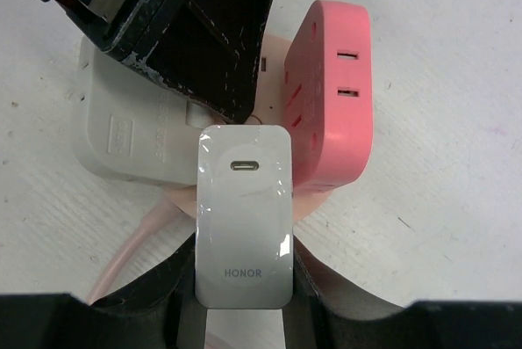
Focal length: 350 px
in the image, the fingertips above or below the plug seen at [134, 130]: below
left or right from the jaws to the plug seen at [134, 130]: left
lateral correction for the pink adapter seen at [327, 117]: right
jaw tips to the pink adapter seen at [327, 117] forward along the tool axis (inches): 0.2
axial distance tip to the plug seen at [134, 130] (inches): 0.8
